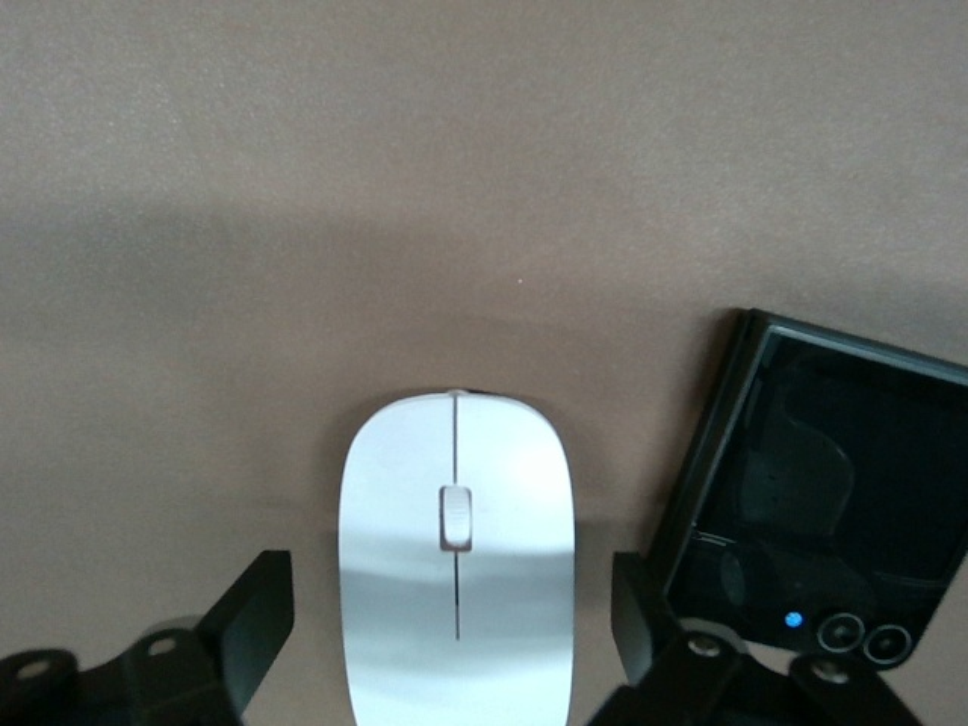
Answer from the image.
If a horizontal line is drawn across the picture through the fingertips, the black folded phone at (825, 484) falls above it.
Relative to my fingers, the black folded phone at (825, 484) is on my right.
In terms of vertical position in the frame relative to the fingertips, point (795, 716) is further down.
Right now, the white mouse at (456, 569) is 3 cm from the gripper tips.
